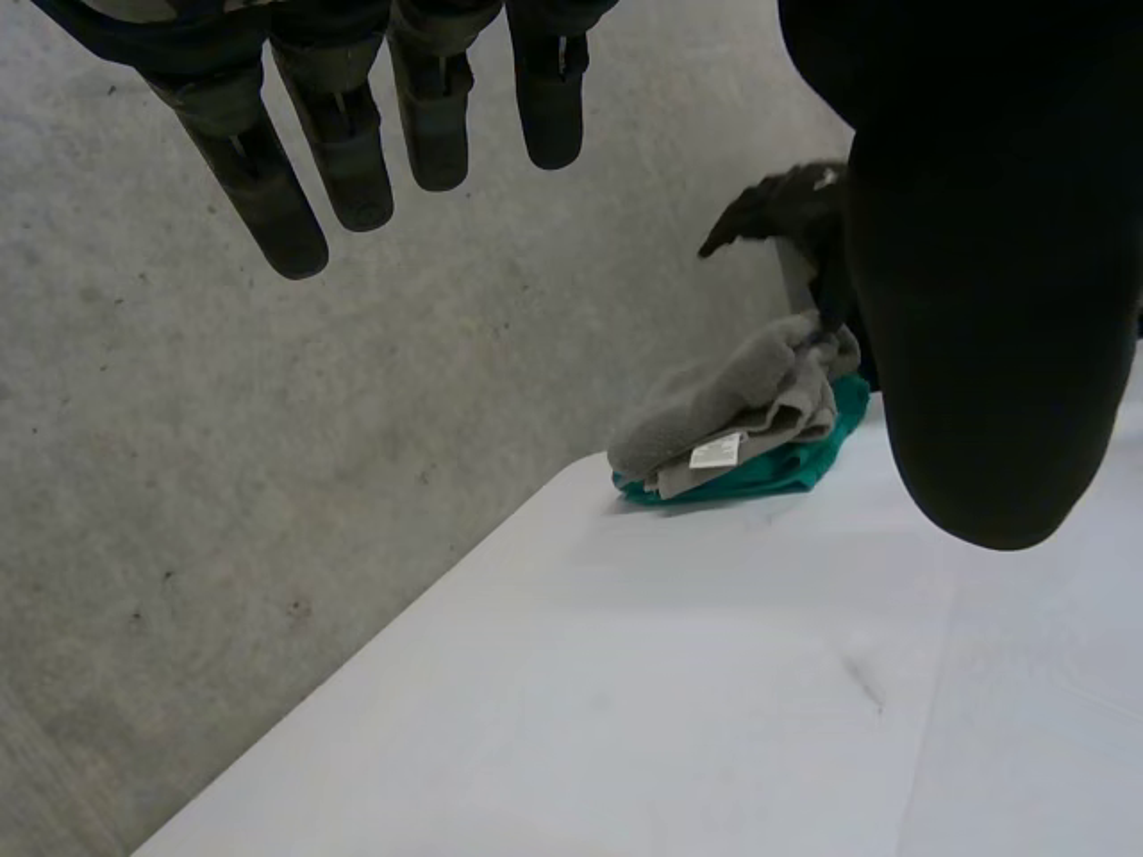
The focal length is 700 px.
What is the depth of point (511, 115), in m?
1.02
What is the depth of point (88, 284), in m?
0.58
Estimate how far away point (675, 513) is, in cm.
65.9
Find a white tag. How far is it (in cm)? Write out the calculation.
Location: (718, 454)
Opposite edges: (693, 449), (738, 449)
Span in pixels = 738 − 693 = 45 px
Actual span ≈ 4.0 cm
Distance from the camera = focal length × actual span ÷ span in pixels = 700 × 4.0 ÷ 45 = 62.2 cm
